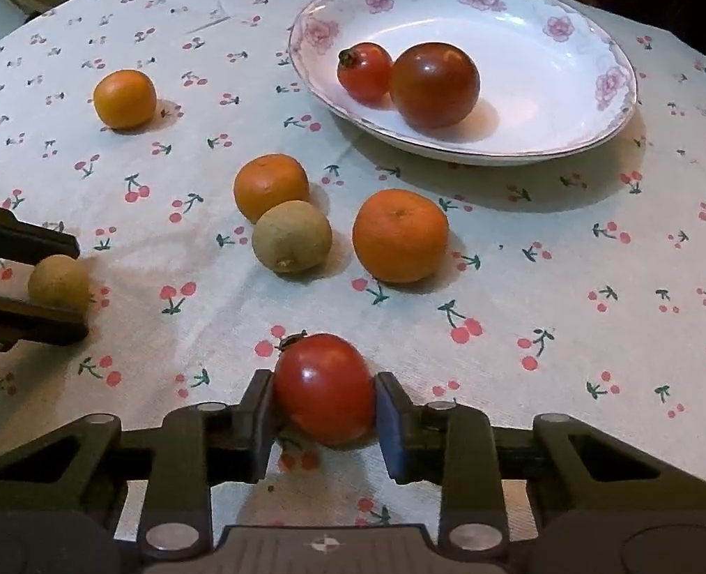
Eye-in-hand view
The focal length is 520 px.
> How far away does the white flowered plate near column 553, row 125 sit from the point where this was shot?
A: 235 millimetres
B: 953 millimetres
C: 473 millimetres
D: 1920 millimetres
A
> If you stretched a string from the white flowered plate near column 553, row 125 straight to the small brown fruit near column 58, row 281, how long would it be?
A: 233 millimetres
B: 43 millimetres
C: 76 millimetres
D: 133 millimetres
A
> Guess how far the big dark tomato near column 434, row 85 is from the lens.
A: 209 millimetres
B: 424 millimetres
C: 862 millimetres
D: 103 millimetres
A
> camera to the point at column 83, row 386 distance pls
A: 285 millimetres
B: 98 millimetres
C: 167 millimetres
C
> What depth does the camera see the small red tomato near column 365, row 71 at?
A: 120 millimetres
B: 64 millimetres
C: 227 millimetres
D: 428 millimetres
C
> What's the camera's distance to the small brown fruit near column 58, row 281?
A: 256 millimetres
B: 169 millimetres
B
